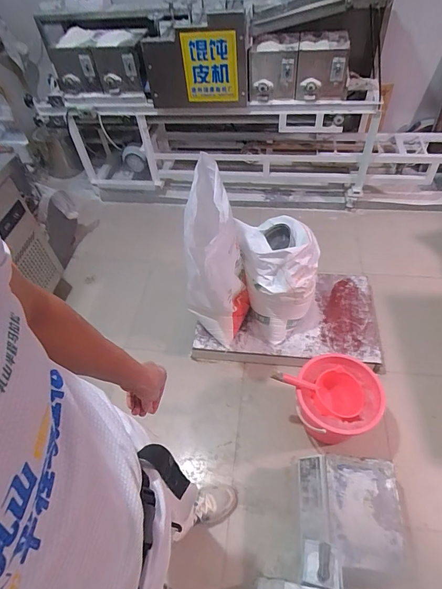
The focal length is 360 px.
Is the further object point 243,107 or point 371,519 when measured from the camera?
point 243,107

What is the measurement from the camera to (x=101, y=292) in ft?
7.14

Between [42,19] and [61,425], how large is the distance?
8.887 feet

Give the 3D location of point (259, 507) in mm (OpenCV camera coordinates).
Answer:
(147, 813, 1374)

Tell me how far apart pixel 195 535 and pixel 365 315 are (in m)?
1.23

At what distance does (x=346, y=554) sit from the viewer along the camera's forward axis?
1127 mm

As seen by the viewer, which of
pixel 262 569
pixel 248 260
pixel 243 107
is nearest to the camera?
pixel 262 569

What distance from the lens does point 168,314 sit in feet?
6.75

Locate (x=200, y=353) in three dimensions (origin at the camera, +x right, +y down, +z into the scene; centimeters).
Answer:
(-9.9, 28.9, 176.3)

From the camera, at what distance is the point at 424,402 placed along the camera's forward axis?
5.323ft

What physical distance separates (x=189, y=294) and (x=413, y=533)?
123.7cm

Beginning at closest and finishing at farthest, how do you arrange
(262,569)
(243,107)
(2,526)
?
(2,526) < (262,569) < (243,107)

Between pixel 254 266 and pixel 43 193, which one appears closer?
pixel 254 266

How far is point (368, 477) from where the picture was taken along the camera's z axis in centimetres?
124.1

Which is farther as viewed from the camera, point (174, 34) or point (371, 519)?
point (174, 34)

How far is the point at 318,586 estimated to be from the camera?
2.611 feet

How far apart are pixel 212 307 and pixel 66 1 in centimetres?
196.7

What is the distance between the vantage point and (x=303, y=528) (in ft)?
4.08

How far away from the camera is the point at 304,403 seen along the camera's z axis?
1366mm

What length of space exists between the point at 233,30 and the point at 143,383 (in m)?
1.67

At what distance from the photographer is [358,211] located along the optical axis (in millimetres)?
2502

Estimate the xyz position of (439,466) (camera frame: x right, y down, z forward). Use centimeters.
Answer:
(89.0, 70.2, 146.7)

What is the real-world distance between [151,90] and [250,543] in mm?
2211
